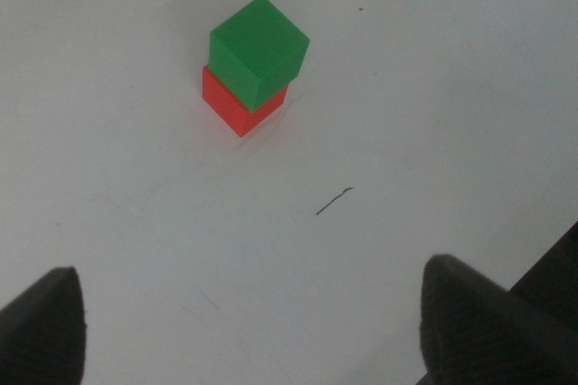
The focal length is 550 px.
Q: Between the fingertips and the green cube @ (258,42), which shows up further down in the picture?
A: the fingertips
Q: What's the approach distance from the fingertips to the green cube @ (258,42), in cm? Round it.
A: 26
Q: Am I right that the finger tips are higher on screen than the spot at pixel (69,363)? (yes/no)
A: yes
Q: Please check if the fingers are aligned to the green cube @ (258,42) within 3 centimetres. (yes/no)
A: yes
